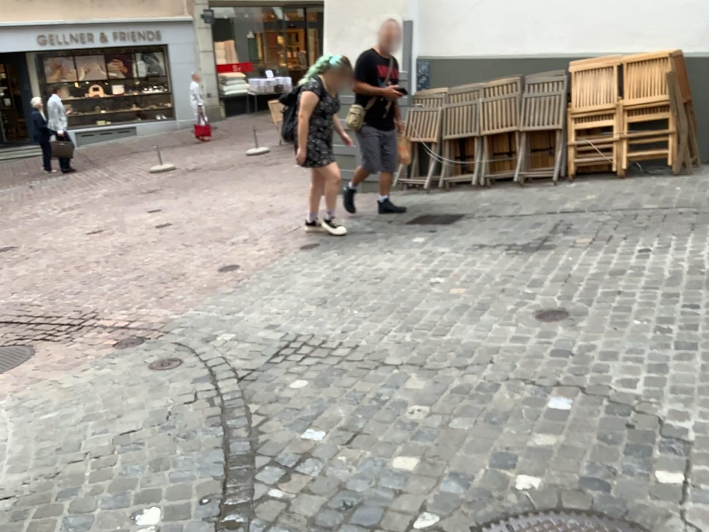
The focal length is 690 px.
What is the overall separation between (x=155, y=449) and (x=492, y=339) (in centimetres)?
169

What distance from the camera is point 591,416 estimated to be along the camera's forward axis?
2619mm

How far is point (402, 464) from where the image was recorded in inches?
97.6

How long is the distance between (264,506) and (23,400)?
1667 millimetres

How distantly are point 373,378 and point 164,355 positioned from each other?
1.31m

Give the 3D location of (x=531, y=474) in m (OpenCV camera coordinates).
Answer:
(0.60, 0.70, 2.32)

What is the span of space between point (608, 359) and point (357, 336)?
4.35 ft

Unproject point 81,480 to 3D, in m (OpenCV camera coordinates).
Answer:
(-0.99, 0.78, 2.51)

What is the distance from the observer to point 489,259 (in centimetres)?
479

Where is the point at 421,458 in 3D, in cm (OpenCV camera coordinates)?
(24, 70, 251)

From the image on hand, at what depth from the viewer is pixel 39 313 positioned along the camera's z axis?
4989 millimetres

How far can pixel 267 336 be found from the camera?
13.0ft

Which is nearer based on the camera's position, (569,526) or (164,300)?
(569,526)

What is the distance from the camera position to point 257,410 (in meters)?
3.02

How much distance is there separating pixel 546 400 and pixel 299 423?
3.34 feet

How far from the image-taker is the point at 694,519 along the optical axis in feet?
6.56

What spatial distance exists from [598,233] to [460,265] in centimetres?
107

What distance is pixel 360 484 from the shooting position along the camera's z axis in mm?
2398

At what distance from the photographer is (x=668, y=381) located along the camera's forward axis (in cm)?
279
